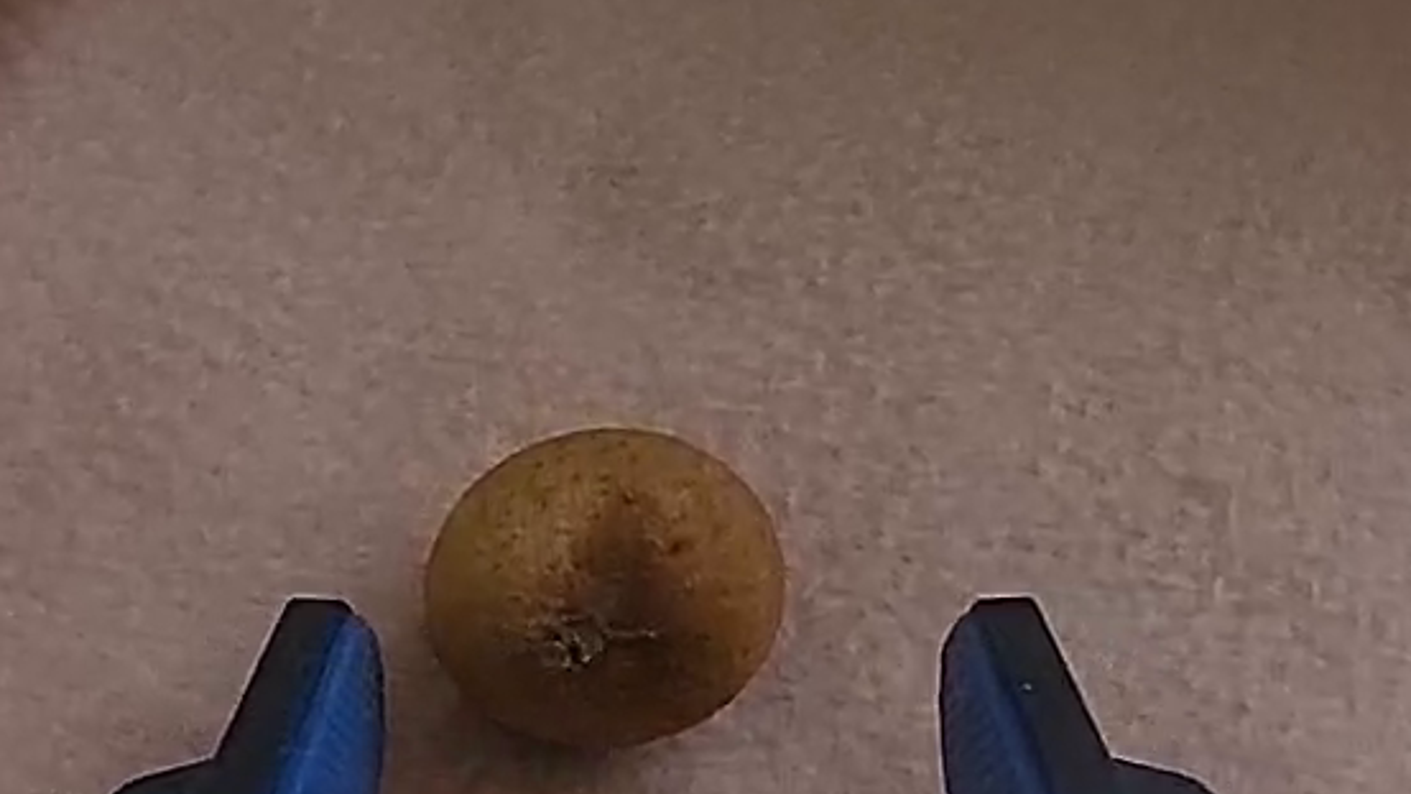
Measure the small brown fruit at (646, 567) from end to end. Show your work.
Physical size ≈ 2.9 cm
Edges: (445, 668), (763, 509)
Size in pixels = √((763 − 445)² + (668 − 509)²) = 356 px
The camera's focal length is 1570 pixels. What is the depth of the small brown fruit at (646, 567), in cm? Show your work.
Distance = focal length × physical size ÷ size in pixels = 1570 × 2.9 ÷ 356 = 12.8 cm
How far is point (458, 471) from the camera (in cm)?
14.5
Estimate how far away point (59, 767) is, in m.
0.118
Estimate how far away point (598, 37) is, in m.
0.185
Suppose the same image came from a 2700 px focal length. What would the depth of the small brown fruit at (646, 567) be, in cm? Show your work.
Distance = focal length × physical size ÷ size in pixels = 2700 × 2.9 ÷ 356 = 22.0 cm
